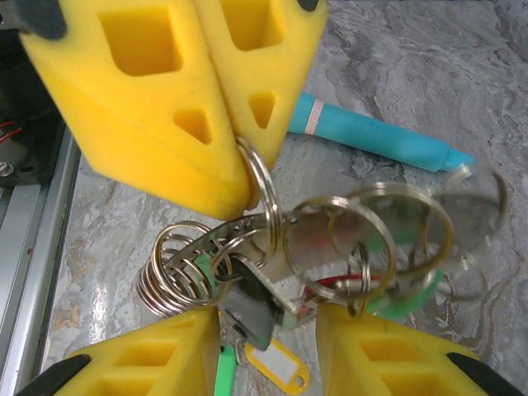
The gripper backs away from the green tag at [224, 371] by moving to the right.
the depth move for the green tag at [224, 371] to reach the tube at [371, 136], relative to the camera, is farther
As viewed by the camera, the gripper fingers sit, relative to the tube at [371, 136], on the left.
